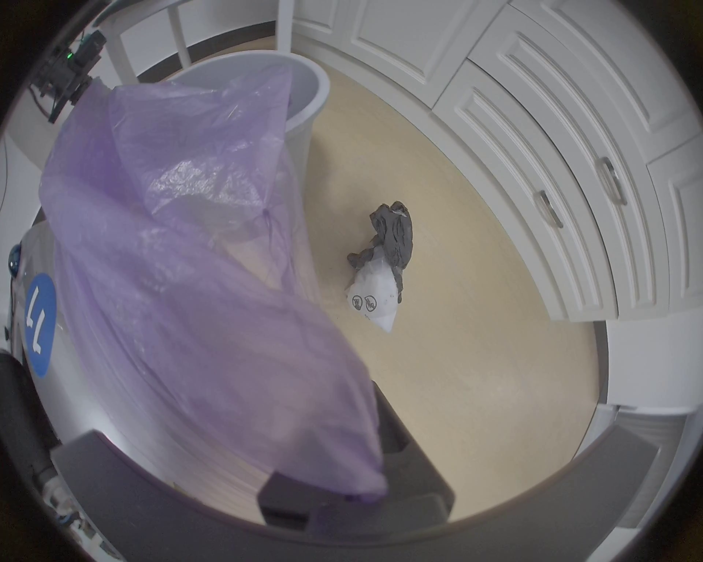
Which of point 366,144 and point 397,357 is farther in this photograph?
point 366,144

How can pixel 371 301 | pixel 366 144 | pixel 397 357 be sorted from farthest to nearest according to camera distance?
pixel 366 144 → pixel 397 357 → pixel 371 301

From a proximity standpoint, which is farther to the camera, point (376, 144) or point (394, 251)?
point (376, 144)

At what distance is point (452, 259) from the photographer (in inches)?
16.04

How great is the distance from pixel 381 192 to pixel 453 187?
22.8 centimetres

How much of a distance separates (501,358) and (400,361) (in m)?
0.318

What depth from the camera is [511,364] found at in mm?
408

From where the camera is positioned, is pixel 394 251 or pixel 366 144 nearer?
pixel 394 251

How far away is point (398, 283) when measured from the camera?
11.64 inches

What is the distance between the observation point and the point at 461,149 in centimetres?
41.4

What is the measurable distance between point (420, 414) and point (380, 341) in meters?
0.191

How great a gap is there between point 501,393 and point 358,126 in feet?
2.720

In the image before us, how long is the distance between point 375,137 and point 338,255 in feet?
1.157

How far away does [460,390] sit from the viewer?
0.362 metres

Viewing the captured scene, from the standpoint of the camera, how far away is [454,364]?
0.368 m

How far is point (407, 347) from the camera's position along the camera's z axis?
350mm

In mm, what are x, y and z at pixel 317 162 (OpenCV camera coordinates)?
(-74, -268, 377)

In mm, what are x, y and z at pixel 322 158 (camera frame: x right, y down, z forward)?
(-66, -280, 380)

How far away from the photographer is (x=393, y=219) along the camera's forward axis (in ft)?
0.892

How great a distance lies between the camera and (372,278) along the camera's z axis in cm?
29.0

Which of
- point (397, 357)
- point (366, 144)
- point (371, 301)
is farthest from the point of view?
point (366, 144)

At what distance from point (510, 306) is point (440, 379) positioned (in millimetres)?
304

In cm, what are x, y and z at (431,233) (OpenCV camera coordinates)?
(18.6, -11.2, 40.6)
